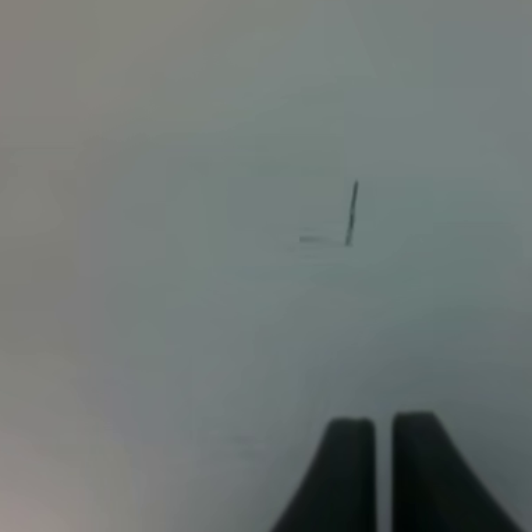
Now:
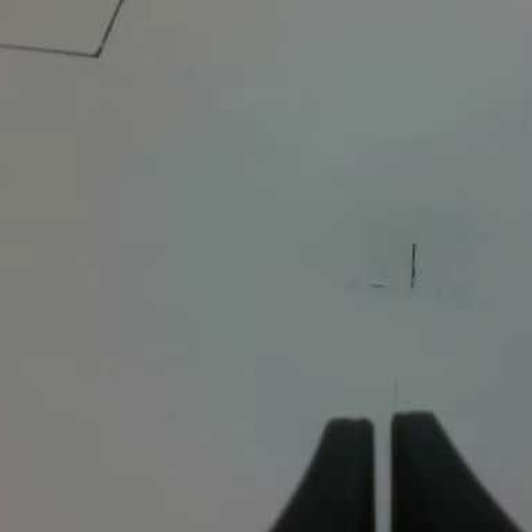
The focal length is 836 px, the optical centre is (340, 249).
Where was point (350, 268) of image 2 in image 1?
[280, 215]
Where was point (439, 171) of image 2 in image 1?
[404, 76]
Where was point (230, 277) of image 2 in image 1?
[125, 222]
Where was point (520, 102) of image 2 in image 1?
out of view
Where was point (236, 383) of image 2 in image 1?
[127, 377]
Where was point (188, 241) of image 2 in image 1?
[70, 163]
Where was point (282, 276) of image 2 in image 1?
[192, 224]
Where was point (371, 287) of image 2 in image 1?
[304, 246]
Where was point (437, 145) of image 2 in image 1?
[406, 33]
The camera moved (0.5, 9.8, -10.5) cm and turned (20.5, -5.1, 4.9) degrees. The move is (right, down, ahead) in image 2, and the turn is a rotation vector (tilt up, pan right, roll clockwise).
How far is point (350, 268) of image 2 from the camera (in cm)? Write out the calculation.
In image 1: (280, 215)
Lens distortion: small
With the camera's turn undone = (280, 215) rotated by (-20.5, 5.1, -4.9) degrees = (365, 525)
Shift in y = 525 − 268 = 257 px
Pixels from centre = 525 − 249 = 276 px
Depth = (focal length × move down − pixels from centre × move ahead) / shift = (836 × 9.8 − 276 × (-10.5)) / 257 = (8192.8 − (-2898)) / 257 = 11090.8 / 257 = 43.2 cm
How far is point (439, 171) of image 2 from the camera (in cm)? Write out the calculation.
In image 1: (404, 76)
Lens distortion: small
With the camera's turn undone = (404, 76) rotated by (-20.5, 5.1, -4.9) degrees = (477, 370)
Shift in y = 370 − 171 = 199 px
Pixels from centre = 370 − 249 = 121 px
Depth = (focal length × move down − pixels from centre × move ahead) / shift = (836 × 9.8 − 121 × (-10.5)) / 199 = (8192.8 − (-1270.5)) / 199 = 9463.3 / 199 = 47.6 cm
